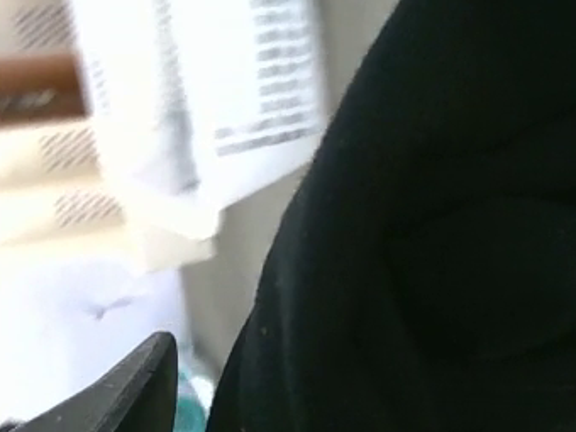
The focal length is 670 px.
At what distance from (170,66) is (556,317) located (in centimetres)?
59.0

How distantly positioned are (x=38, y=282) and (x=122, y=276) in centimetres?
12.0

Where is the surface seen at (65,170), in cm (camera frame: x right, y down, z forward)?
(-30.3, -6.2, 89.8)

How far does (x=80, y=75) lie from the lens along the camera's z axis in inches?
26.99

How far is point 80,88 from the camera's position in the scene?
2.256ft

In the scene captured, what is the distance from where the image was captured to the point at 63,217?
2.891ft

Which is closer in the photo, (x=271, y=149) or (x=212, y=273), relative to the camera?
(x=271, y=149)

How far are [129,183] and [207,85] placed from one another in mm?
306

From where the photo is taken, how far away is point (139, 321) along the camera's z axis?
0.999 metres

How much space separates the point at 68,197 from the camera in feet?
2.898

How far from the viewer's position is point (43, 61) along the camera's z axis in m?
0.669

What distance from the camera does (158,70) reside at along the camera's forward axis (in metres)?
0.680

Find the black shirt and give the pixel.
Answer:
(493, 143)

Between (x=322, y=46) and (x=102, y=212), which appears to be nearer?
(x=322, y=46)

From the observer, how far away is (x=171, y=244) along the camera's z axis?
740 mm

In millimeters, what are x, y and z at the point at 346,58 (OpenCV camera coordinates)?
(36, -98, 421)

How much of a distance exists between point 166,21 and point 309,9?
27.6 centimetres
